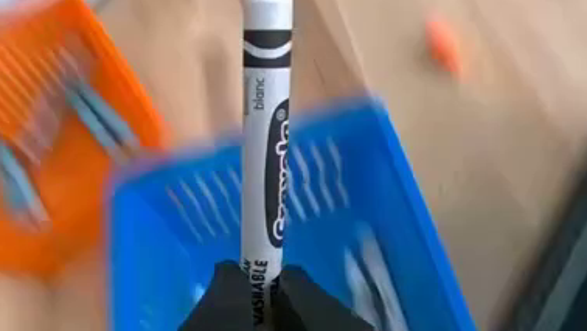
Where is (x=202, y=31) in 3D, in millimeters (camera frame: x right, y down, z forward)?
(-62, -89, 339)

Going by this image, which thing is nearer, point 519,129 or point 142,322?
point 142,322

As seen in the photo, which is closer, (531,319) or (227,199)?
(531,319)

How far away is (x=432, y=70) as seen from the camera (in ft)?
0.94

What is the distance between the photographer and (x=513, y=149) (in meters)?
0.25

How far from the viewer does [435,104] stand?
0.27 meters

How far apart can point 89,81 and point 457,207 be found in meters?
0.22

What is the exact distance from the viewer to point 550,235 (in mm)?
176

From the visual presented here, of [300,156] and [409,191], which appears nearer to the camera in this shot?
[409,191]

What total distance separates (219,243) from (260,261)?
152 mm

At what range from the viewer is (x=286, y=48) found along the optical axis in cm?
8.6

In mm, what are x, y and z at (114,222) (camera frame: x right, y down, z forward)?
(-73, 23, 197)

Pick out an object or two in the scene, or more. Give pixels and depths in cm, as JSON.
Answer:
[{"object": "white crayon", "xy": [264, 156], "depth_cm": 8.8}, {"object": "blue basket", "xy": [354, 235], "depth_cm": 23.6}]

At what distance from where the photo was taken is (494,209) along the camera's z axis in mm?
236

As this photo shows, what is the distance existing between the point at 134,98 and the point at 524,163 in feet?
0.61

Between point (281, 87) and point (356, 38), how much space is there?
0.768 feet

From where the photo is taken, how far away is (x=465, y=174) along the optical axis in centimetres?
24.8

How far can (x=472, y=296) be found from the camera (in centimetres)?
21.6
